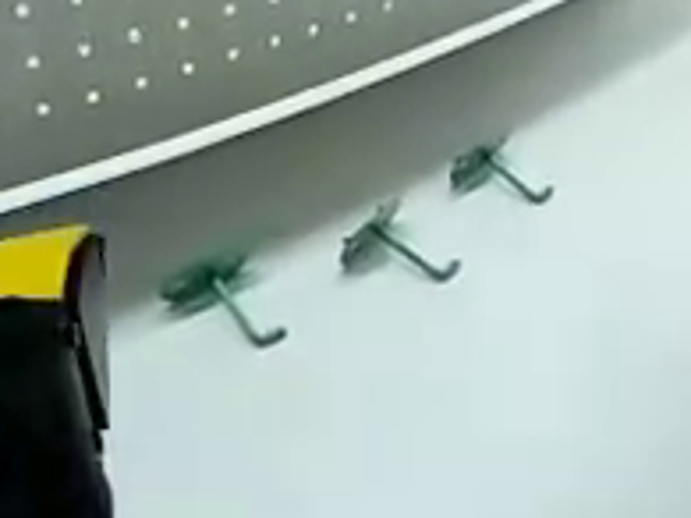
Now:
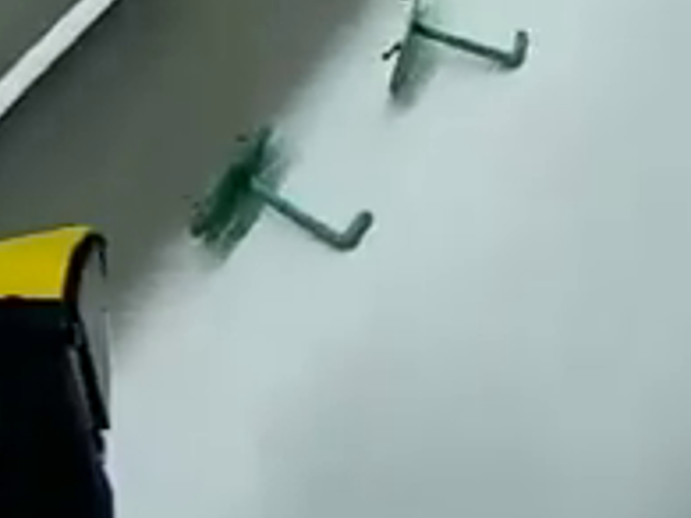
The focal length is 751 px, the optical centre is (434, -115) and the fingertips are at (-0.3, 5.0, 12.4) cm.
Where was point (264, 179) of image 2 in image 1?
[227, 285]
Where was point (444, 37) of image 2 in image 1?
[398, 246]
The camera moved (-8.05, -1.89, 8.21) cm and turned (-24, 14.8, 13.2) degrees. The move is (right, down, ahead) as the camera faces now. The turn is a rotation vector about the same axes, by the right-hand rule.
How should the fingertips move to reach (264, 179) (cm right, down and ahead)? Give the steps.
In image 1: (227, 285)
Lens distortion: too large to triangulate
Depth by eye ≈ 21.5 cm
Right of the camera ≈ -5.2 cm
Down from the camera ≈ 9.0 cm
From the fingertips = (right, down, depth) - fingertips = (-5.2, 9.0, 21.5) - (-0.3, 5.0, 12.4) = (-4.9, 4.0, 9.1) cm
Is that point where the fingertips would close? no
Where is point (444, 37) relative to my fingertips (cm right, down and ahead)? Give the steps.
In image 1: (398, 246)
Lens distortion: noticeable, but triangulation still works here
Corrected for the turn = (398, 246) rotated by (24, -14.8, -13.2) degrees = (254, -66)
Parallax in x = 254 - 444 = -190 px
Pixels from centre = 254 - 434 = -180 px
Depth = (focal length × move right - pixels from centre × move ahead) / parallax = (751 × (-8.05) - (-180) × 8.21) / (-190) = (-6045.55 - (-1477.8)) / (-190) = -4567.75 / (-190) = 24.0 cm
Right of the camera = (x - centre x) × depth / focal length = (444 - 434) × 24.0 / 751 = 0.3 cm
Down from the camera = (y - centre y) × depth / focal length = (37 - (-115)) × 24.0 / 751 = 4.9 cm
From the fingertips = (right, down, depth) - fingertips = (0.3, 4.9, 24.0) - (-0.3, 5.0, 12.4) = (0.6, -0.1, 11.6) cm
Is that point where the fingertips would close? no
